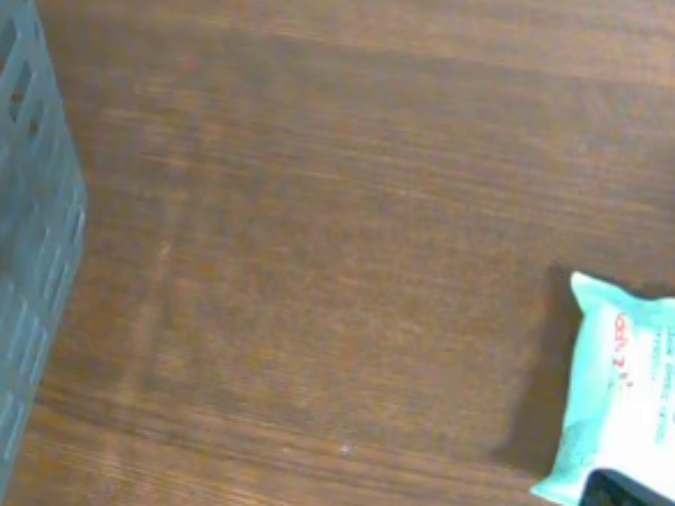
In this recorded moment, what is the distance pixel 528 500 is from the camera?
0.38 m

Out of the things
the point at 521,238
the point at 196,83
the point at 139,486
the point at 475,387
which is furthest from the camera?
the point at 196,83

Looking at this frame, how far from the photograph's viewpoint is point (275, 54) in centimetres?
48.7

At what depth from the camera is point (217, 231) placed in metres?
0.43

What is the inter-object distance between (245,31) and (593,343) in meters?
0.29

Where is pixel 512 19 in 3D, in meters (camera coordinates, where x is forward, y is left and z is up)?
(0.501, -0.109, 0.149)

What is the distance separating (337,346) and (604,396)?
0.421 feet

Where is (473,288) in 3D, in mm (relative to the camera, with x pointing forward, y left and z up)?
(421, -71, -19)

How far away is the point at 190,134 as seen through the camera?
0.46 metres

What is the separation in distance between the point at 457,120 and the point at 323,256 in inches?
4.74

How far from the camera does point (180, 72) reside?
48.0cm

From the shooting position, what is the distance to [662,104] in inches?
18.68

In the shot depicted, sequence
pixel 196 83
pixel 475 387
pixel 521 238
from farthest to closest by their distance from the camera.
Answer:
pixel 196 83, pixel 521 238, pixel 475 387

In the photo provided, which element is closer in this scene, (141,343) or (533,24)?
(141,343)

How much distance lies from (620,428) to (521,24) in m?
0.27

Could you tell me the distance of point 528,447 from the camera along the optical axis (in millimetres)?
386

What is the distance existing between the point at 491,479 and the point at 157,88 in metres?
0.30

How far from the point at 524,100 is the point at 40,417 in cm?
33.7

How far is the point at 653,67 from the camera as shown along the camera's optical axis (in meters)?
0.49

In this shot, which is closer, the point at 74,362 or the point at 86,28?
the point at 74,362

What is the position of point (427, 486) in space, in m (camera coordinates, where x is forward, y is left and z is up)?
(0.376, -0.042, -0.114)

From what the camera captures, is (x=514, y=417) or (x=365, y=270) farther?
(x=365, y=270)

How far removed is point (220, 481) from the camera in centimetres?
37.2
